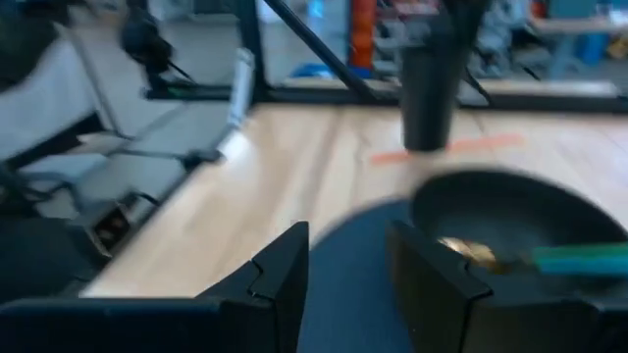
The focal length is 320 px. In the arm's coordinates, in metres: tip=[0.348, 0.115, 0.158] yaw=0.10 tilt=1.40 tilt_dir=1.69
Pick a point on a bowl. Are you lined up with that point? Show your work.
Bowl: at (510, 221)
Going straight down, the gripper lands: below the image
Gap right in the image ≈ 0.161 m
Gap up in the image ≈ 0.146 m
Image right, in the arm's axes = (cos(yaw), sin(yaw)) = (cos(0.10), sin(0.10)) = (0.995, 0.100)
Image up, in the arm's axes = (-sin(yaw), cos(yaw)) = (-0.100, 0.995)
Move = gap right × image right + gap up × image up = 0.161 × (0.995, 0.100) + 0.146 × (-0.100, 0.995) = (0.146, 0.161) m
New position = tip + move = (0.348, 0.115) + (0.146, 0.161) = (0.494, 0.276) m
Distance to move = √(0.146² + 0.161²) = 0.217 m
Lined up (within 0.02 m)? 0.217 ≥ 0.02, so no
